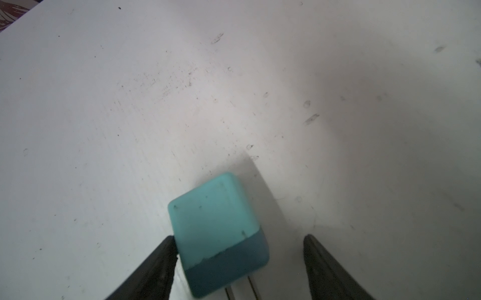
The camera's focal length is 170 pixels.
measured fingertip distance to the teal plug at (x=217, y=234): 2.1 cm
